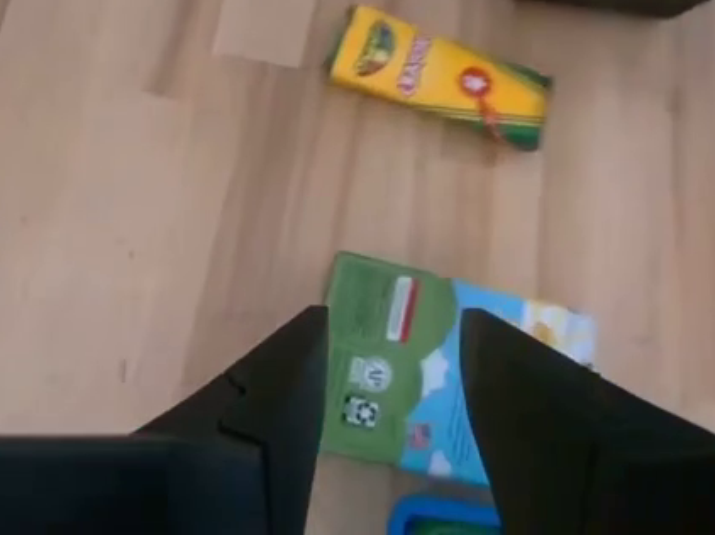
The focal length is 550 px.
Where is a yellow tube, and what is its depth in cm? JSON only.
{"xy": [441, 77], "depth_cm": 24.4}
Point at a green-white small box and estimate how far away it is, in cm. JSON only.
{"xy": [399, 369], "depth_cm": 20.1}
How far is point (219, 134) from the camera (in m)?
0.243
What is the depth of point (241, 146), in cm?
24.3
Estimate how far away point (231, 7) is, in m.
0.258
